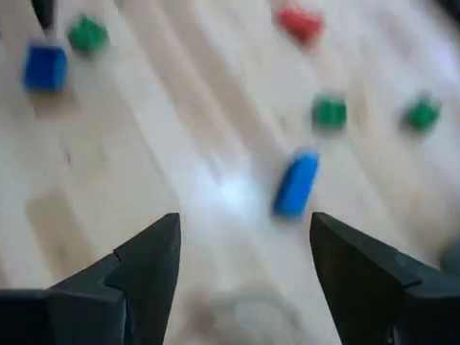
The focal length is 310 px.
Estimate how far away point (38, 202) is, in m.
0.301
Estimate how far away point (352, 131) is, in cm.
36.0
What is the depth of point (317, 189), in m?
0.336
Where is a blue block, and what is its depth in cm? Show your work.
Pixel: (47, 57)
Edge pixels: (44, 91), (46, 46)
Apparent span = sqrt((46 - 44)**2 + (91 - 46)**2) = 45 px
Real span ~ 4.8 cm
Distance from the camera = focal length * real span / apparent span = 310 * 4.8 / 45 = 33.1 cm
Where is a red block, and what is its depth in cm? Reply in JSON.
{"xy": [302, 23], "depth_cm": 37.3}
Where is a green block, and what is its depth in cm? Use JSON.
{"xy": [87, 34], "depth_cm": 33.5}
